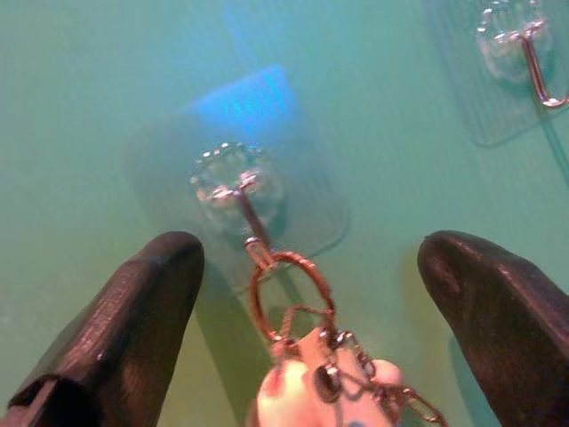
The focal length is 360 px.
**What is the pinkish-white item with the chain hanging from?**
A hook on a clear adhesive pad

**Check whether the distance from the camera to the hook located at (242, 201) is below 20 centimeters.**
Yes

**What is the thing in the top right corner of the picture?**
It is a metal hook on a clear stick-on pad.

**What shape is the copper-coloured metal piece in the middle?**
A round ring

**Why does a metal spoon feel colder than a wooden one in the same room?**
Metal conducts heat away from your hand faster than wood does.

